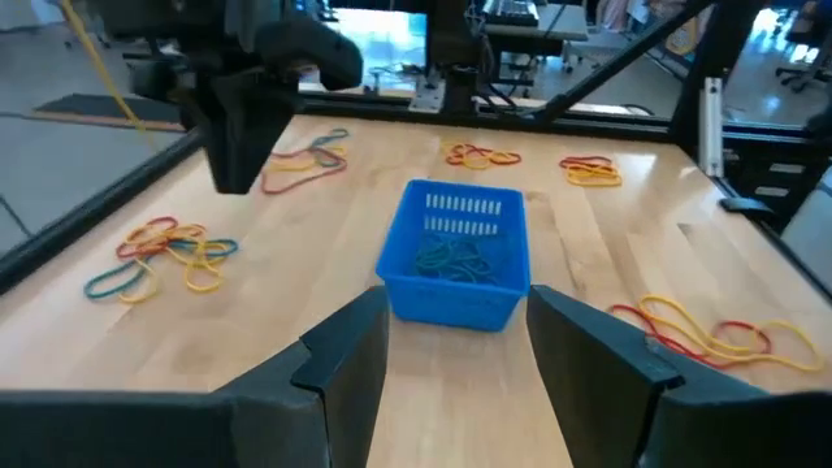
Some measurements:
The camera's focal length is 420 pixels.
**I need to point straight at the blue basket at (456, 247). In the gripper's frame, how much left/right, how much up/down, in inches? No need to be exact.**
1 right and 4 down

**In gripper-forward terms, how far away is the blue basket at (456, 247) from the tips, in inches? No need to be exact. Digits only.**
12

